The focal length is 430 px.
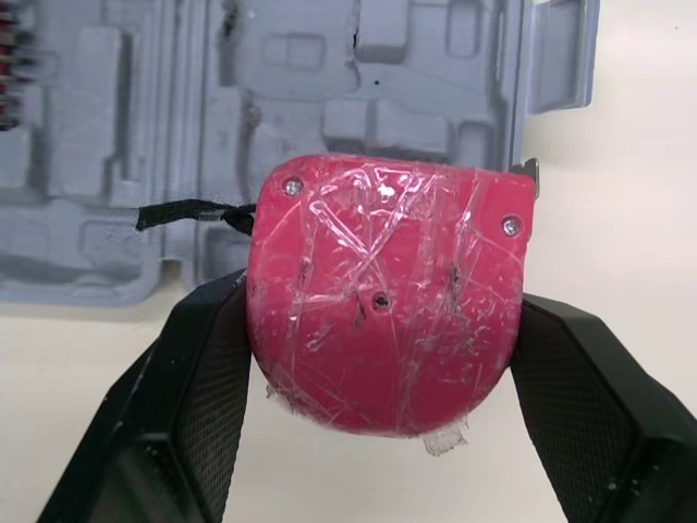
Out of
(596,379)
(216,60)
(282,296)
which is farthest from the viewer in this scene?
(216,60)

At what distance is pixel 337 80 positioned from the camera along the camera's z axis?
16.8 centimetres

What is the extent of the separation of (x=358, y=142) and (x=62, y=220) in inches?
4.71

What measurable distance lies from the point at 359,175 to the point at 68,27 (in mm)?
153

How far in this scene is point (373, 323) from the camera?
8.6cm

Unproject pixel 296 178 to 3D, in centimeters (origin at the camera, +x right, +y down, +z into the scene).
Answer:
(-1.1, -1.8, 9.0)

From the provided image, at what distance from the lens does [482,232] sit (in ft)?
0.292

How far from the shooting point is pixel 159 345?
67 millimetres

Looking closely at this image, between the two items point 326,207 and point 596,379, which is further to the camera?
point 326,207

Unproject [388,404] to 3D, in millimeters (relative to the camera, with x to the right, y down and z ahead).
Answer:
(8, 29, 88)

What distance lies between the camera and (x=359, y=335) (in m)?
0.086

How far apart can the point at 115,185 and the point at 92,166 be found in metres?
0.010

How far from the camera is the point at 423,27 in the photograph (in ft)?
0.540

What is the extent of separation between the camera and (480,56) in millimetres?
165

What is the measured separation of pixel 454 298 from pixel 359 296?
0.019 m

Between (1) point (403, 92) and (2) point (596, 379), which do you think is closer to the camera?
(2) point (596, 379)

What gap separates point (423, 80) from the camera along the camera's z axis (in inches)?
6.48

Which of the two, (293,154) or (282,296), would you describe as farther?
(293,154)

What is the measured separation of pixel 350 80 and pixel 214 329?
0.424ft

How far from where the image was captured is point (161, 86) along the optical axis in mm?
151

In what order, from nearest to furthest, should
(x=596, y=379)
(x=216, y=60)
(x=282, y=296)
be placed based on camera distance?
(x=596, y=379) → (x=282, y=296) → (x=216, y=60)

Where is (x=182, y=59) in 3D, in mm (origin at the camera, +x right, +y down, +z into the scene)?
(-59, -73, 151)

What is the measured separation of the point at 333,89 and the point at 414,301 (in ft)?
0.371
